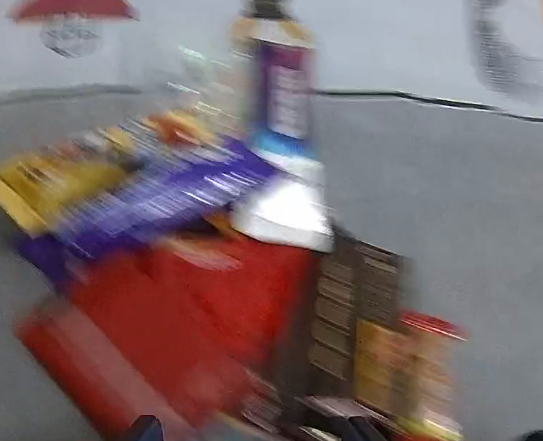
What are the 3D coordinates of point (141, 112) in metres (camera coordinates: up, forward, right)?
(0.059, 0.275, -0.069)

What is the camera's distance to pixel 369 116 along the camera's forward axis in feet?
1.078

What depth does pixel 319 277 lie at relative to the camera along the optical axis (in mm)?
221

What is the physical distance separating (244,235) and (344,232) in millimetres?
53

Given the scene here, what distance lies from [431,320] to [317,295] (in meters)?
0.056

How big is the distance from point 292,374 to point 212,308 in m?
0.039

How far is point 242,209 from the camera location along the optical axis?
22.6 centimetres

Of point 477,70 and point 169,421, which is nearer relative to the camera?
point 169,421

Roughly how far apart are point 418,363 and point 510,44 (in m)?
0.368

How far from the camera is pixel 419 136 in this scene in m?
0.331

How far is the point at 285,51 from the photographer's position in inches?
11.88

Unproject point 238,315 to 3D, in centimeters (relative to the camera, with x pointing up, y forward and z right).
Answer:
(-3.6, 19.9, -1.2)

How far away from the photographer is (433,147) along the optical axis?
32.8cm

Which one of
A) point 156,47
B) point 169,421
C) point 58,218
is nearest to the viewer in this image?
point 169,421

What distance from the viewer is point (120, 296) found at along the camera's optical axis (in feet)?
0.618

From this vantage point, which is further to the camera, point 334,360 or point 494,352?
point 494,352

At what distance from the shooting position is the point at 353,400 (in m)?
0.184

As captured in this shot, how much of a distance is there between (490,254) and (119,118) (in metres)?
0.213

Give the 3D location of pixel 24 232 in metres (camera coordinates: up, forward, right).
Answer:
(-0.002, 0.204, -0.102)

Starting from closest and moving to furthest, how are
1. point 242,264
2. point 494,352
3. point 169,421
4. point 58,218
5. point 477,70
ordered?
point 169,421 < point 58,218 < point 242,264 < point 494,352 < point 477,70

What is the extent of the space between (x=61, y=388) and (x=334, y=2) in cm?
31.8

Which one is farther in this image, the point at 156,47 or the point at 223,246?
the point at 156,47

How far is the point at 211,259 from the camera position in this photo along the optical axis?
21.0 cm
